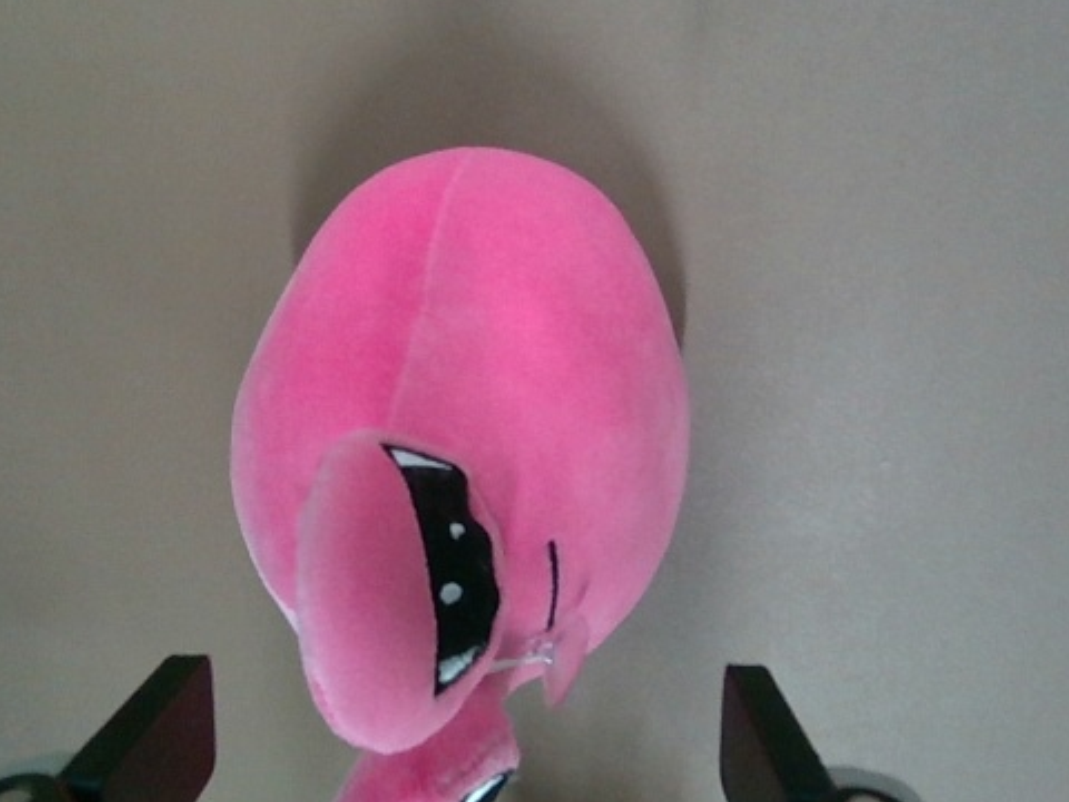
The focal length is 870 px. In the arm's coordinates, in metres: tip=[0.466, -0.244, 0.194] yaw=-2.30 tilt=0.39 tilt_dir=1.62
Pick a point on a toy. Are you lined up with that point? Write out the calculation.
Toy: pixel (464, 404)
Going straight down, the gripper lands at: (507, 638)
Offset right in the picture ≈ -0.018 m
Offset up in the picture ≈ 0.041 m
Picture right, in the arm's axes = (cos(yaw), sin(yaw)) = (cos(-2.30), sin(-2.30)) = (-0.666, -0.746)
Picture up, in the arm's axes = (-sin(yaw), cos(yaw)) = (0.746, -0.666)
Move = offset right × picture right + offset up × picture up = -0.018 × (-0.666, -0.746) + 0.041 × (0.746, -0.666) = (0.043, -0.014) m
Target = tip + move = (0.466, -0.244) + (0.043, -0.014) = (0.509, -0.258) m
Distance to move = √(0.043² + (-0.014)²) = 0.045 m
Lined up (within 0.02 m)? 0.045 ≥ 0.02, so no
